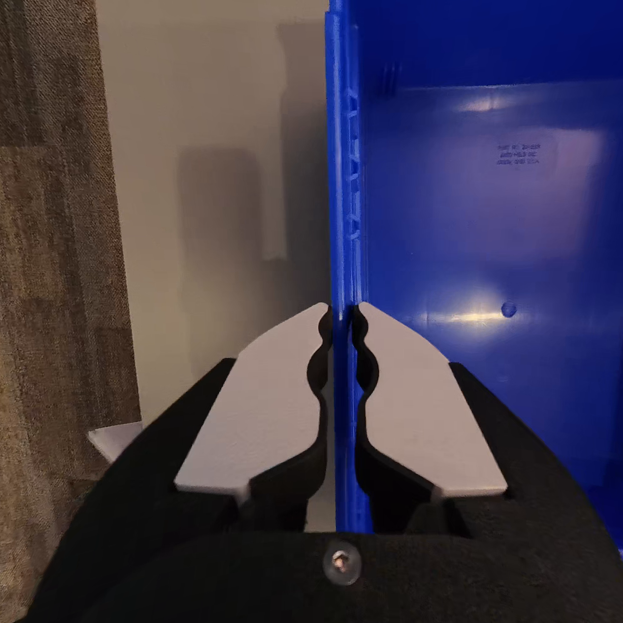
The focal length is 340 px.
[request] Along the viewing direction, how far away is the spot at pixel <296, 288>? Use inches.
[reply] I'd say 8.9 in.
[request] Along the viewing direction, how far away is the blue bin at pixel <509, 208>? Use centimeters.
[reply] I'd say 19.8 cm.
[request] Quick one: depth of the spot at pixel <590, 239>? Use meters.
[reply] That's 0.193 m.
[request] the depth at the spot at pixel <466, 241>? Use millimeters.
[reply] Estimated at 205 mm.
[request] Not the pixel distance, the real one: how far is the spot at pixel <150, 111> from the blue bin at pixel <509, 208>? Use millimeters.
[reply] The distance is about 229 mm.
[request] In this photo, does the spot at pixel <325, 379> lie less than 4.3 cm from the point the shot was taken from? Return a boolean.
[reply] False
